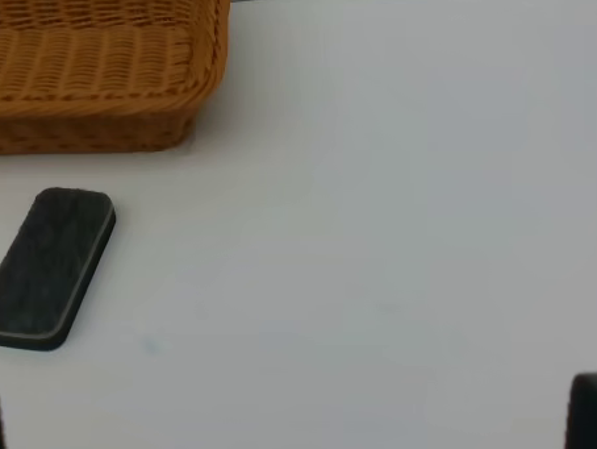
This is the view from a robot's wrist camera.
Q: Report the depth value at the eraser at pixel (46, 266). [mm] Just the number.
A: 465
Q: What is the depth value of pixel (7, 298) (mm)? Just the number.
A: 449
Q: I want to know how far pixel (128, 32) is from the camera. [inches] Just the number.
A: 26.3
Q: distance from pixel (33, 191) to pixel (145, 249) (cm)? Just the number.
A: 9.7
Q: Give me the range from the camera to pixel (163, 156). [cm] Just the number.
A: 55.4
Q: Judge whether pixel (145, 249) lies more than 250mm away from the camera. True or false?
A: True
